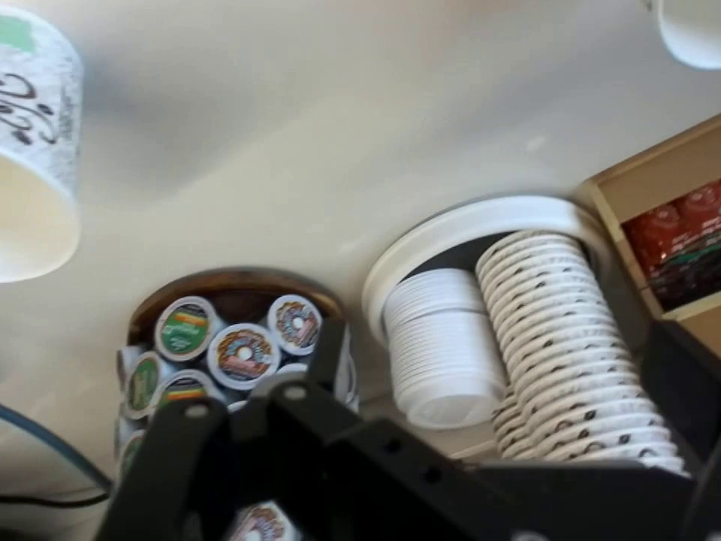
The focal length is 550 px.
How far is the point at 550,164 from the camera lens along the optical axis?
1.344 ft

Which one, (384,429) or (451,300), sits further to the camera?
(451,300)

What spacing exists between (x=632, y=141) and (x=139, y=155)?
34.5 centimetres

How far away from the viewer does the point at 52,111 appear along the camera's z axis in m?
0.245

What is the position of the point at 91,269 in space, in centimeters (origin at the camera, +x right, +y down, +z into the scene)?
(-20.5, -0.1, 43.3)

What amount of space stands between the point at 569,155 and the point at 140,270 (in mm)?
341

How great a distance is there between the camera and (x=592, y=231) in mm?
428

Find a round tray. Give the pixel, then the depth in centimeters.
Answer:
(482, 221), 41.6 centimeters

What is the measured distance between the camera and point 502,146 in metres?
0.389

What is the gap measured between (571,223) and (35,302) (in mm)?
429

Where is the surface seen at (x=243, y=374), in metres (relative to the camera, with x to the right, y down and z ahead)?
(-0.082, 0.073, 0.392)

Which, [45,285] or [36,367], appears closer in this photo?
[45,285]

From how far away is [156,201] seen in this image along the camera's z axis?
387 mm

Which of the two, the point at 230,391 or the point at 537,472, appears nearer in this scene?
the point at 537,472

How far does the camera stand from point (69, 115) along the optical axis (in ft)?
0.854

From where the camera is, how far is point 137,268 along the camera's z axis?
43.9cm

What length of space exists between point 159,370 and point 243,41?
234mm

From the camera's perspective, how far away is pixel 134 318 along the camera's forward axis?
1.479 feet
